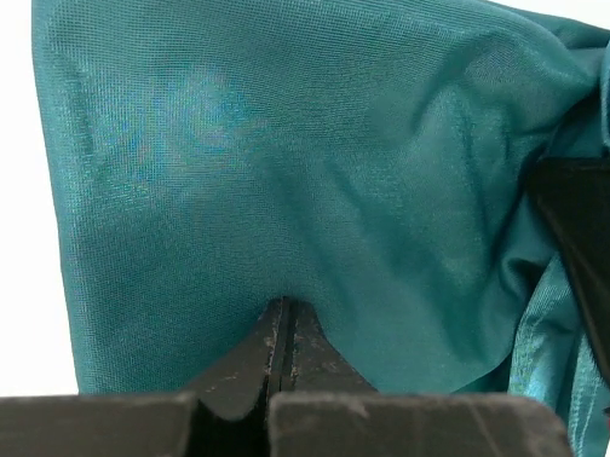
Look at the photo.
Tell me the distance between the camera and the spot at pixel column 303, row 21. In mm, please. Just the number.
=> 122
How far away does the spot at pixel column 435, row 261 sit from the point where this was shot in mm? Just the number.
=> 163
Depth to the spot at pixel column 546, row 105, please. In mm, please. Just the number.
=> 152
